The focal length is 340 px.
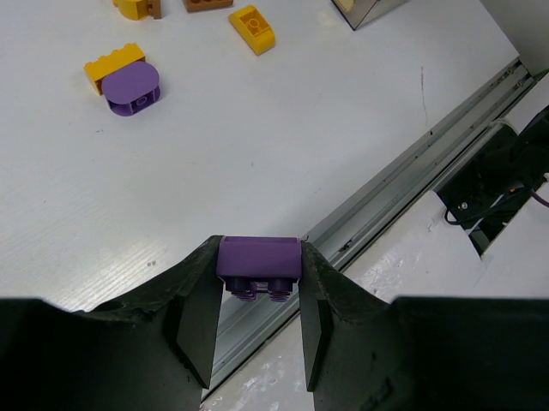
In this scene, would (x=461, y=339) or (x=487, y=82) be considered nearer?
(x=461, y=339)

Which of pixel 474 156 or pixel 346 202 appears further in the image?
pixel 474 156

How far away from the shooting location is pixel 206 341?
0.114 metres

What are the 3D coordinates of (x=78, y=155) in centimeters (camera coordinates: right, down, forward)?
(-21.3, -5.8, 36.3)

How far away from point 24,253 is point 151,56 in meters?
0.262

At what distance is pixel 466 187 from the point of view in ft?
1.617

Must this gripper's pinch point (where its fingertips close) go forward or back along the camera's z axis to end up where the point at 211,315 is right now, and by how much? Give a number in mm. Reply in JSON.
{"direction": "back", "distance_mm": 26}

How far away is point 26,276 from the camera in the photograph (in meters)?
0.328

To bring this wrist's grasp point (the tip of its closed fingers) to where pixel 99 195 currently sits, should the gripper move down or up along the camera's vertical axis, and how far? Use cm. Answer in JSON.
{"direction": "up", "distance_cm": 3.1}

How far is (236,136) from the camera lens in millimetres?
419

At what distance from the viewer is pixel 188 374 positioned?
0.092 meters

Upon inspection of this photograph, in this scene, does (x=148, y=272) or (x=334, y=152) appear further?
(x=334, y=152)

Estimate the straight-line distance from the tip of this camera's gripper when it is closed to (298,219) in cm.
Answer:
27.4

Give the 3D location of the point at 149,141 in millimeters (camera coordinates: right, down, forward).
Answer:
(-144, -77, 387)

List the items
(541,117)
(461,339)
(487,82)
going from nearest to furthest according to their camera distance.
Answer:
(461,339), (541,117), (487,82)

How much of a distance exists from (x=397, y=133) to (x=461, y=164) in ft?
0.375

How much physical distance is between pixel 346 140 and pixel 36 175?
372 millimetres

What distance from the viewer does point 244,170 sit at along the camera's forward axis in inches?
16.26

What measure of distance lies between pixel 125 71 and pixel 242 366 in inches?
13.64

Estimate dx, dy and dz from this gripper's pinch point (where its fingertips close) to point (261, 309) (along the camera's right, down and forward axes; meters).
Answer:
(-0.009, 0.101, 0.242)

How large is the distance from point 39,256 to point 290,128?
318mm

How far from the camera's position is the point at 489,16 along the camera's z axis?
0.602m

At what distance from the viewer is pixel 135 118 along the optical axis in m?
0.388

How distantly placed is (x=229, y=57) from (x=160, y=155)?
16.2cm

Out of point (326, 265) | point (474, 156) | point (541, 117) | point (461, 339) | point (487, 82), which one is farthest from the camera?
point (487, 82)

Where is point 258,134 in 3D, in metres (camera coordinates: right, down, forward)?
(-0.020, -0.095, 0.428)

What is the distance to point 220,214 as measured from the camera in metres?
0.394
